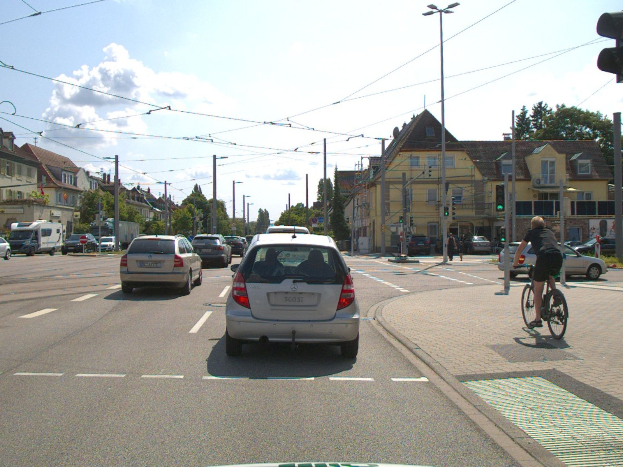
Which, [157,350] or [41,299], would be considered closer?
[157,350]

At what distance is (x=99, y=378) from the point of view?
22.1ft

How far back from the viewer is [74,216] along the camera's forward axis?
7727cm

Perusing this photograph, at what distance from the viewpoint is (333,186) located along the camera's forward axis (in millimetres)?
78262

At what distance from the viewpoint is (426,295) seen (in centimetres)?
1699

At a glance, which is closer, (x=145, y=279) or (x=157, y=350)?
(x=157, y=350)

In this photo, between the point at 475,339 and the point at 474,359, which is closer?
the point at 474,359

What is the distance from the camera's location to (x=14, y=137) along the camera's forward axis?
72.4 m

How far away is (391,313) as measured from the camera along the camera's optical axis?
13137mm

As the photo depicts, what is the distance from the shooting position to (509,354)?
327 inches

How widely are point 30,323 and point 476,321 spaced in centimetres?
782

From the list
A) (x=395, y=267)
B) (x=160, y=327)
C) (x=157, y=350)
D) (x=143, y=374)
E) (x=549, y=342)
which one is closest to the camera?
(x=143, y=374)

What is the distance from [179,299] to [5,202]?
57.6 meters

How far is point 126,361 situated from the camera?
7.69 m

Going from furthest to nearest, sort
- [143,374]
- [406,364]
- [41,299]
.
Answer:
1. [41,299]
2. [406,364]
3. [143,374]

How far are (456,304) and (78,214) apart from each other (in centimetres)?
7049

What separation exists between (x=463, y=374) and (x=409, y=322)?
174 inches

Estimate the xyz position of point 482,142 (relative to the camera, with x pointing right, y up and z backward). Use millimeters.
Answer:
(16358, 8315, -60688)

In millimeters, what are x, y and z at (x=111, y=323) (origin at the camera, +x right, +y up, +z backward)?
(-3460, -1489, -10783)

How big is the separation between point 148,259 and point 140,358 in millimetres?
7217

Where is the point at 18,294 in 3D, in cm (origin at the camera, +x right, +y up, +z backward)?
(-740, -148, -1571)

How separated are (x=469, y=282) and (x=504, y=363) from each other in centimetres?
1461

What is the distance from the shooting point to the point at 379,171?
202 feet
